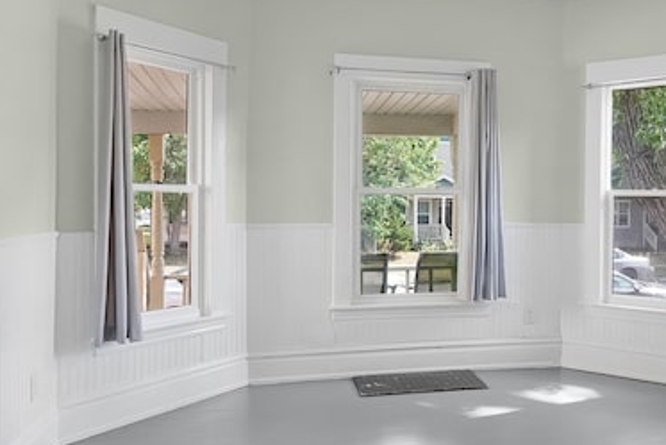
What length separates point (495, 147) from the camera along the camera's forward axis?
4.76 meters

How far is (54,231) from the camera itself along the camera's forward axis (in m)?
3.68

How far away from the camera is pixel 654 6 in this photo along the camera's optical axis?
14.7 ft

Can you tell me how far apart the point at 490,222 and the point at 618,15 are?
180cm

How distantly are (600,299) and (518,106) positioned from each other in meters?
1.58

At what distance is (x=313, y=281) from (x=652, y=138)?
265 cm

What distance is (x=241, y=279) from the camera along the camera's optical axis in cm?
470

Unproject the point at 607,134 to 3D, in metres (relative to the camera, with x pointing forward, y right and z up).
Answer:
(4.77, 2.05, 0.65)

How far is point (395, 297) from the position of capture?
499 cm

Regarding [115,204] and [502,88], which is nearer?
[115,204]

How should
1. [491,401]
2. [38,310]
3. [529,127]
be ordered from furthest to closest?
[529,127]
[491,401]
[38,310]

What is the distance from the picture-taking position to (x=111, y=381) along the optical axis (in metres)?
3.98

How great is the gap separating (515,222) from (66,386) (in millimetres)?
3139

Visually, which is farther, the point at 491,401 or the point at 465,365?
the point at 465,365

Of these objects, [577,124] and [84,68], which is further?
[577,124]

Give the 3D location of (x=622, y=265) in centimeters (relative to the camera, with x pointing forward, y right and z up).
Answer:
(477, 214, -32)

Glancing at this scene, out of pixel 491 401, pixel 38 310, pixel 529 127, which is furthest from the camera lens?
pixel 529 127

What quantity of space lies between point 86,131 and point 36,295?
36.1 inches

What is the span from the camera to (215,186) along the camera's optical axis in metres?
4.50

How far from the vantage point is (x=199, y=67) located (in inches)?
175

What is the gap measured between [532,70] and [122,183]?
9.97 feet

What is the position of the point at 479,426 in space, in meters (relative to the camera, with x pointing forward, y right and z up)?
(3.75, 0.83, -1.14)

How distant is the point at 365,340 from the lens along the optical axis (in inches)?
194
